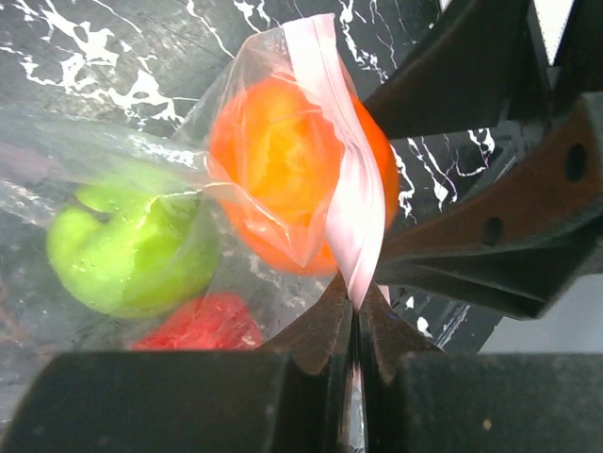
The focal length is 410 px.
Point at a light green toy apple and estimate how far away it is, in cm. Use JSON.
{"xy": [134, 254], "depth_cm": 20.1}
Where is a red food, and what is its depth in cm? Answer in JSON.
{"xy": [211, 325], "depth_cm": 22.9}
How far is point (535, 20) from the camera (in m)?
0.148
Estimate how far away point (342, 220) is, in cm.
12.0
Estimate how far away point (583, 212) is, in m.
0.080
